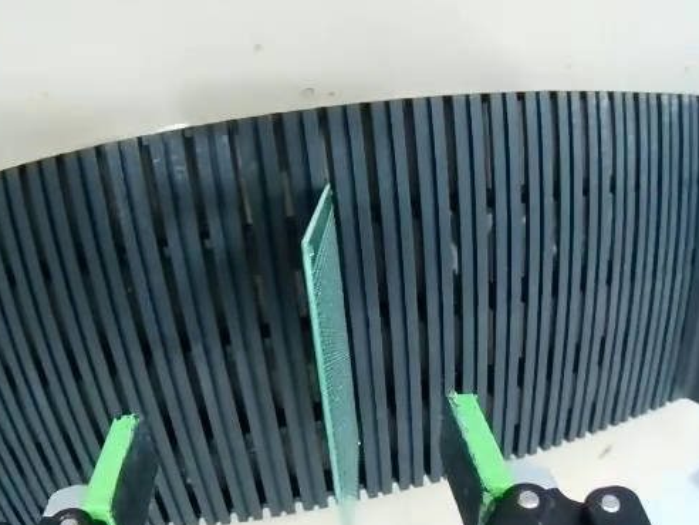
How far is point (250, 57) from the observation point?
0.185 metres

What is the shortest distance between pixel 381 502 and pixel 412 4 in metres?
0.244

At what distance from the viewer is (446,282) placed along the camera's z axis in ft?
0.676

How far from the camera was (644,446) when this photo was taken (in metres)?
0.303

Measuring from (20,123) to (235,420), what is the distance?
15.1cm

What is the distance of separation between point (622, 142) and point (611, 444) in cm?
19.8

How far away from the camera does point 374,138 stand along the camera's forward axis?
18.3 cm

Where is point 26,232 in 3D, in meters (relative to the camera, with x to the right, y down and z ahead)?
(-0.118, -0.012, 0.163)

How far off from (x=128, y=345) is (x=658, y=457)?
357 mm

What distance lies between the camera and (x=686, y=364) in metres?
0.256

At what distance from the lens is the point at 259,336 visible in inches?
7.68

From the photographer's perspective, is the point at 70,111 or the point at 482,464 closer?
the point at 482,464

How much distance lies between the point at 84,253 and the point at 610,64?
248 millimetres

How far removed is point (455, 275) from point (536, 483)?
121mm

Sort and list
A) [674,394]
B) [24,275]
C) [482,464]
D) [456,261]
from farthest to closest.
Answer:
[674,394] > [456,261] > [24,275] > [482,464]

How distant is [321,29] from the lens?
0.188 meters

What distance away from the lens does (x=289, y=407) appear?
8.14 inches

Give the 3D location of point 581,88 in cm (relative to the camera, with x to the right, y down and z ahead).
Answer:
(11.0, -8.2, 21.8)

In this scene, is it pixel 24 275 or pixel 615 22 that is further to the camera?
pixel 615 22

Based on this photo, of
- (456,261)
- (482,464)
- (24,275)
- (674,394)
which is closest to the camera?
(482,464)

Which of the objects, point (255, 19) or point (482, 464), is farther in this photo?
point (255, 19)

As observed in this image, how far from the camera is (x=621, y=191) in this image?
0.699 feet

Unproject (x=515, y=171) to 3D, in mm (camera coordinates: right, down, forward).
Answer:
(67, -37, 198)
